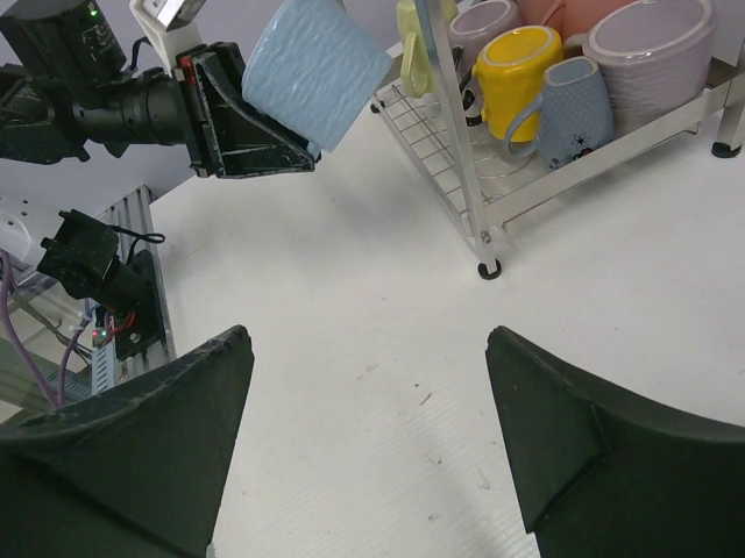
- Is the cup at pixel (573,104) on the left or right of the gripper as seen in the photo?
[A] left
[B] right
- [B]
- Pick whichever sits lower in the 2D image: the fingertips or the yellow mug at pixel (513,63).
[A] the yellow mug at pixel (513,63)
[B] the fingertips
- [B]
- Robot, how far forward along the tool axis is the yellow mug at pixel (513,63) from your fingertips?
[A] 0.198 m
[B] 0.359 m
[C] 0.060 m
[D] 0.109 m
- [B]
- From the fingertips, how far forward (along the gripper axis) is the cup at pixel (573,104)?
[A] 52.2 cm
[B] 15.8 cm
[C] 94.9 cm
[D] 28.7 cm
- [D]
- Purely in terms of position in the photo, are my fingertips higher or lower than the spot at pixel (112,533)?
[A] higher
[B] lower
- [A]
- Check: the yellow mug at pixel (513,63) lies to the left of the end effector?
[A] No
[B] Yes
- [A]
